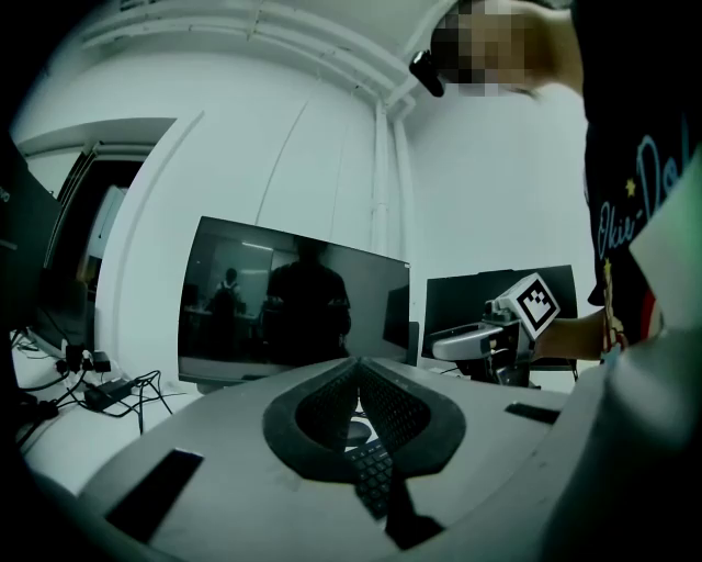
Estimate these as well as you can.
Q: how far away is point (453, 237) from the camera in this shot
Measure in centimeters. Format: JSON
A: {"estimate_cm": 92.4}
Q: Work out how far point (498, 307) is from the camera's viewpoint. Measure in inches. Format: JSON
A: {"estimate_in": 8.2}
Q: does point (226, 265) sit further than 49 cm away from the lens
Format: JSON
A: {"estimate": false}
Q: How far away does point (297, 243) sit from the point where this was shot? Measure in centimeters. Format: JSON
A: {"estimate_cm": 38.5}
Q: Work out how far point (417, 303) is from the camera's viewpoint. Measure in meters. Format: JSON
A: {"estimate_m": 0.820}
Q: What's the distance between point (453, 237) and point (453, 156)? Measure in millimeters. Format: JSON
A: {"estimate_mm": 674}
